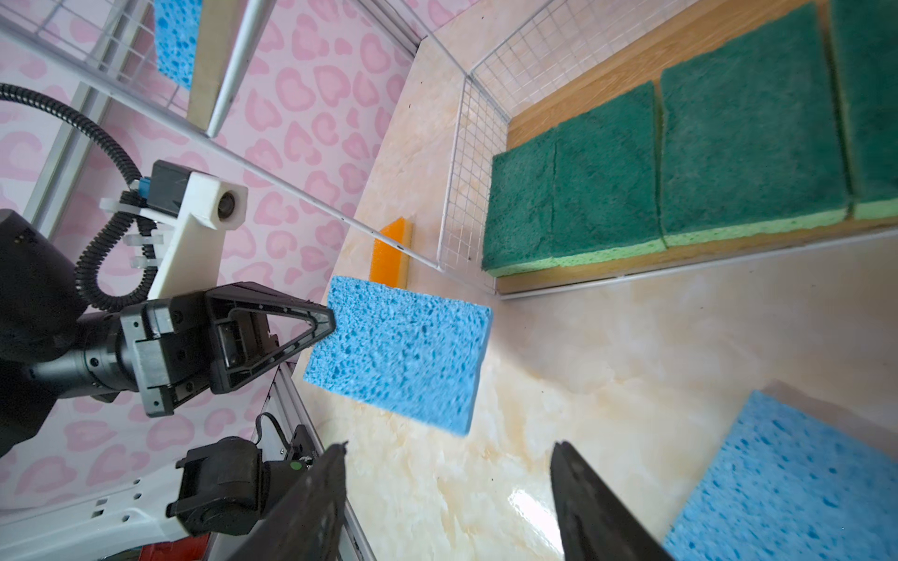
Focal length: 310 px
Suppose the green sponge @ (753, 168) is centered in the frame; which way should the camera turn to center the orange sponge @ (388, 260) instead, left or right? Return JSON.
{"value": "left"}
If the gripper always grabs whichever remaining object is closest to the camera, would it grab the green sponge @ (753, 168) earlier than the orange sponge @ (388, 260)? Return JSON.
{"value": "yes"}
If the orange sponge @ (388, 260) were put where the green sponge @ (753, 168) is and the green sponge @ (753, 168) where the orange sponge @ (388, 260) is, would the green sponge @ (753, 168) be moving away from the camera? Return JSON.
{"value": "yes"}
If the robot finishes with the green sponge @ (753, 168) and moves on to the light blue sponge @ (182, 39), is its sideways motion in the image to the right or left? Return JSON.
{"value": "left"}
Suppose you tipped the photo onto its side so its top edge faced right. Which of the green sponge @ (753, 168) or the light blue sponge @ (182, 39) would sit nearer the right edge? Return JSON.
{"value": "the light blue sponge"}
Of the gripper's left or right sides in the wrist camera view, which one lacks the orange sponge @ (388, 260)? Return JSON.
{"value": "right"}
